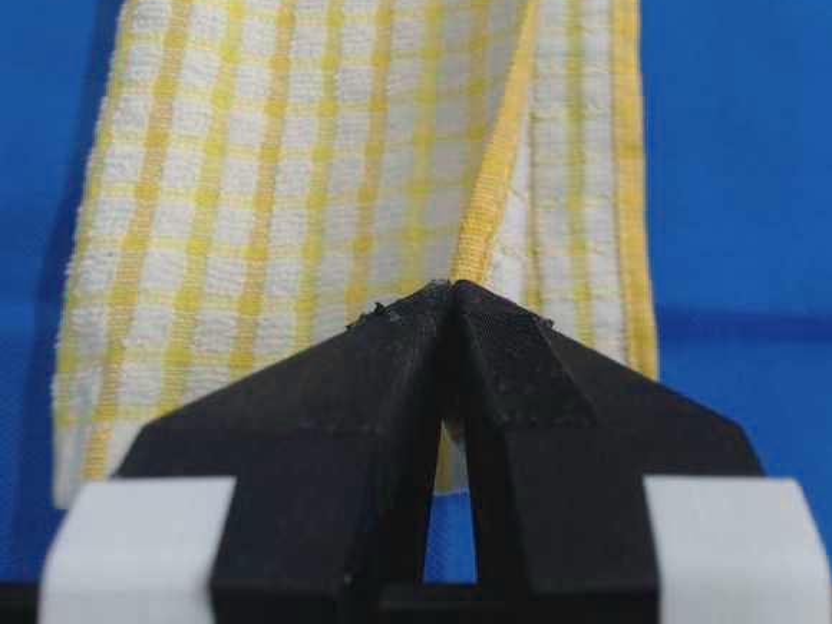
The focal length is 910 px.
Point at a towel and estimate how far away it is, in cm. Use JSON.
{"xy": [346, 121], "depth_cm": 21.8}
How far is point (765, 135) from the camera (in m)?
0.253
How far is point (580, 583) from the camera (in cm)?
7.2
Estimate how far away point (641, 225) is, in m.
0.223
